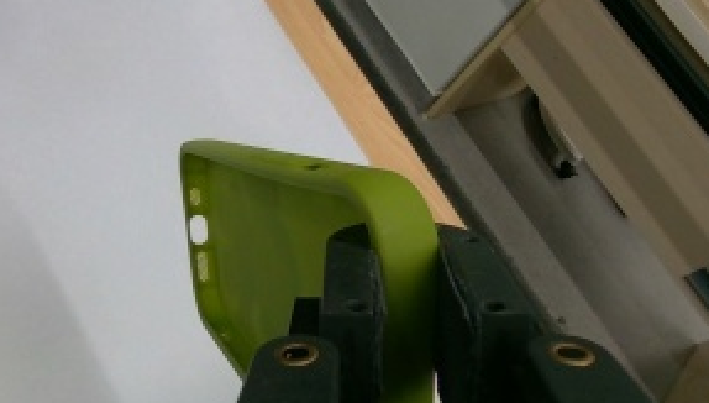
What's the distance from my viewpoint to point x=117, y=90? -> 1.4 ft
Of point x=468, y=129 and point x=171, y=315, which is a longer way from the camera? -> point x=468, y=129
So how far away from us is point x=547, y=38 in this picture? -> 4.7 ft
